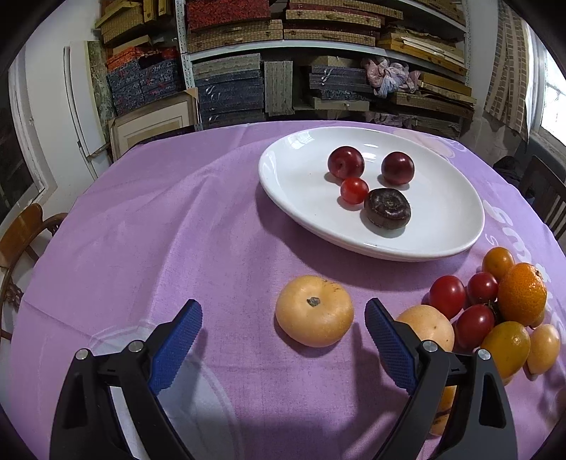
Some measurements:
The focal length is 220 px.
What's the distance to the surface at (207, 308) from the camera position? Roughly is fine.
=> approx. 0.15 metres
distance from camera to the surface at (159, 285)? Roughly is fine.
=> approx. 0.14 metres
Of the two, the surface at (356, 90) and the surface at (335, 168), which is closest to the camera?
=> the surface at (335, 168)
Is distance camera to the surface at (388, 286) smaller than 0.3 metres?
=> yes
The surface at (363, 109) — depth? Roughly is fine.
=> approx. 1.10 metres
Give me the depth of the surface at (121, 249). Roughly is fine.
=> approx. 0.19 metres
Distance, the surface at (159, 285) to the surface at (363, 109)? Roughly is fine.
=> approx. 1.40 metres
